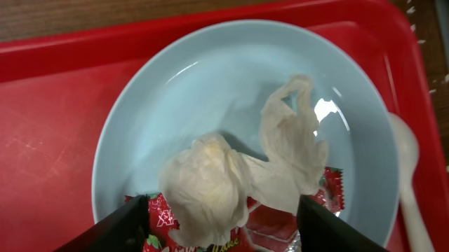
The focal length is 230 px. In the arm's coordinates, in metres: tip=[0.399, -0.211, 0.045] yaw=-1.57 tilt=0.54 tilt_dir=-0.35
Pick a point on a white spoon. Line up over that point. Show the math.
White spoon: pixel (421, 234)
Spot straight below the gripper: (213, 193)
Offset right in the picture: about 0.165 m
Offset up in the picture: about -0.044 m
Picture right, in the arm's axes = (cos(yaw), sin(yaw)) = (cos(-1.57), sin(-1.57)) = (0.001, -1.000)
Picture up, in the arm's axes = (-sin(yaw), cos(yaw)) = (1.000, 0.001)
Move = offset right * picture right + offset up * picture up = 0.165 * (0.001, -1.000) + (-0.044) * (1.000, 0.001) = (-0.044, -0.165) m
Target = tip + move = (0.399, -0.211) + (-0.044, -0.165) = (0.355, -0.376) m
Length of the move = sqrt((-0.044)^2 + (-0.165)^2) = 0.171 m
Lined up before the move (within 0.02 m)? 0.171 >= 0.02, so no
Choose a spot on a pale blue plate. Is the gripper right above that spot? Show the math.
Pale blue plate: pixel (197, 92)
Spot straight below the gripper: (213, 193)
Offset right in the picture: about -0.008 m
Offset up in the picture: about 0.057 m
Picture right, in the arm's axes = (cos(yaw), sin(yaw)) = (cos(-1.57), sin(-1.57)) = (0.001, -1.000)
Picture up, in the arm's axes = (-sin(yaw), cos(yaw)) = (1.000, 0.001)
Move = offset right * picture right + offset up * picture up = -0.008 * (0.001, -1.000) + 0.057 * (1.000, 0.001) = (0.057, 0.008) m
Target = tip + move = (0.399, -0.211) + (0.057, 0.008) = (0.456, -0.203) m
Length of the move = sqrt(0.057^2 + 0.008^2) = 0.058 m
Lined up (within 0.02 m)? 0.058 >= 0.02, so no
